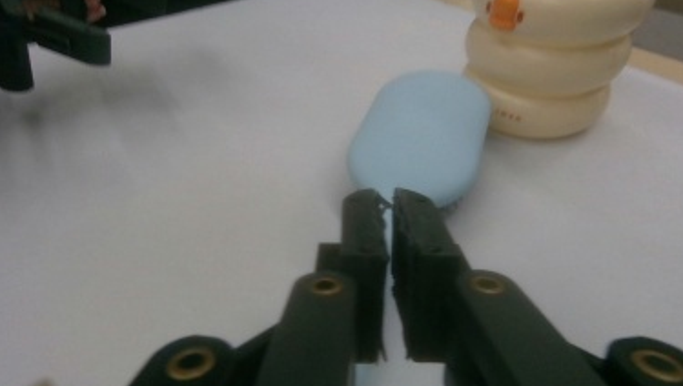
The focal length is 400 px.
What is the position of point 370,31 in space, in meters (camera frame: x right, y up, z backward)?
(0.032, 0.175, -0.429)

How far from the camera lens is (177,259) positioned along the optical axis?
0.214 meters

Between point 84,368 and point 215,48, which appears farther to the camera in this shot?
point 215,48

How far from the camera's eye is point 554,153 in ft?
0.850

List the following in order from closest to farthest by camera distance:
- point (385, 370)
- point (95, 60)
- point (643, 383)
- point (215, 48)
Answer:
point (643, 383) < point (385, 370) < point (95, 60) < point (215, 48)

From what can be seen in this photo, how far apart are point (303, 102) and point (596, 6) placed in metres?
0.207

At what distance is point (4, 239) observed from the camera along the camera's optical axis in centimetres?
23.1

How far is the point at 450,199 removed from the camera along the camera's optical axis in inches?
7.73

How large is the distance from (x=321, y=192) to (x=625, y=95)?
0.258 meters

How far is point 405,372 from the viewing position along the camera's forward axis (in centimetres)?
16.3

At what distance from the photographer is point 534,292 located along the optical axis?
185 millimetres

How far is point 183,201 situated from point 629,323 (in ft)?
0.801

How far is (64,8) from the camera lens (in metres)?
0.296

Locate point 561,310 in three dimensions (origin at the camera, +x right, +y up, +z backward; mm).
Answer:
(101, -54, -178)

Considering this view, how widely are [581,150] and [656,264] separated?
9.4cm

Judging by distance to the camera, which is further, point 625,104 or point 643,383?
point 625,104

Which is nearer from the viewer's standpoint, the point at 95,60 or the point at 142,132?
the point at 95,60

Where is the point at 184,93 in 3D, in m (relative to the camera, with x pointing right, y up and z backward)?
(-0.138, 0.087, -0.350)

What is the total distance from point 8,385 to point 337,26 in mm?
410

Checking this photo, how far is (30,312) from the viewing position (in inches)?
7.64

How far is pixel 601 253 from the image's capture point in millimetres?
199

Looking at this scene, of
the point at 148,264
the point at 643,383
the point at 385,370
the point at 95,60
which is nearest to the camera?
the point at 643,383

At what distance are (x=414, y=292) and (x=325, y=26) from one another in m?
0.428
